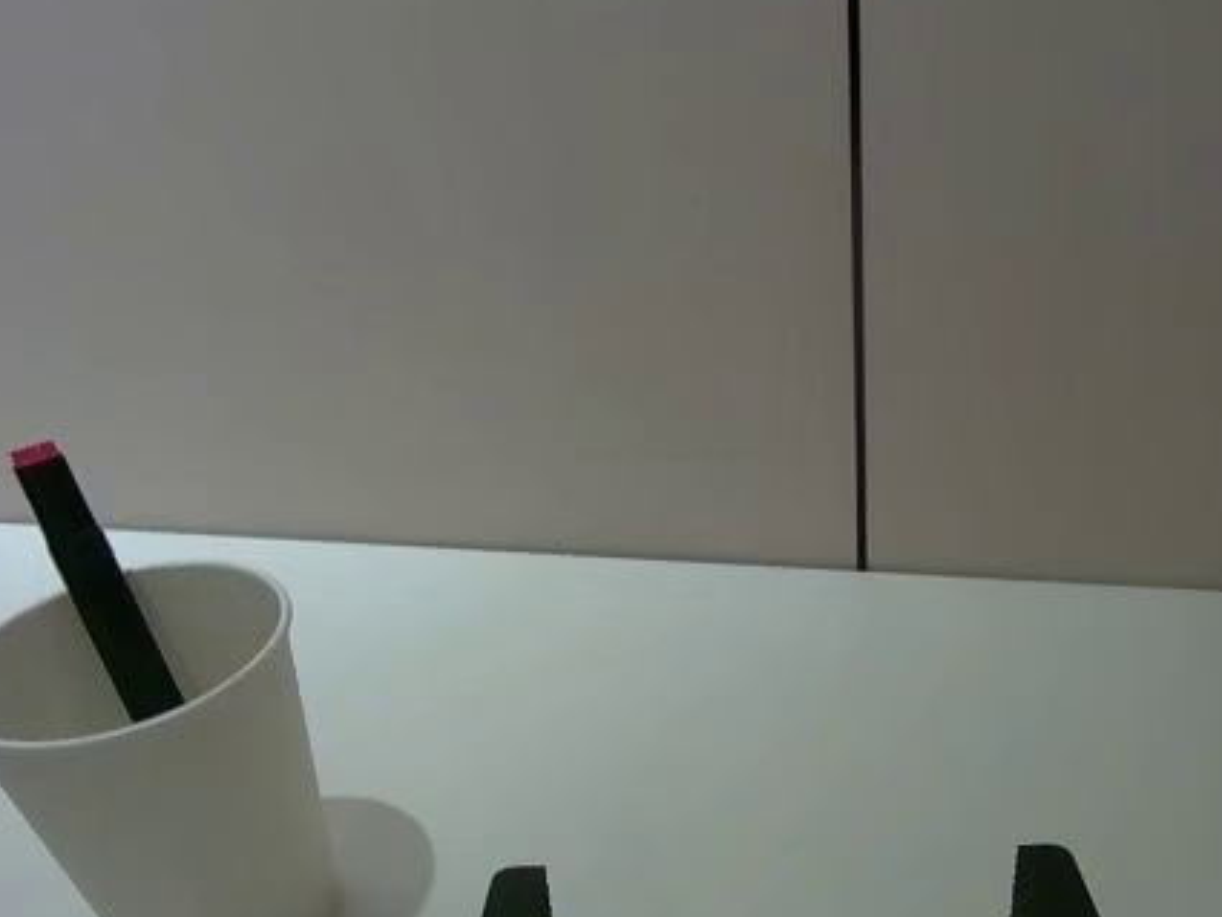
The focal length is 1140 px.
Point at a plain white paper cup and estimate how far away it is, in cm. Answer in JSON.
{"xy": [179, 817], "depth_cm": 30.0}
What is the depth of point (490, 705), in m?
0.467
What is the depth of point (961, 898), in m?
0.371
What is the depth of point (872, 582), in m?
0.528
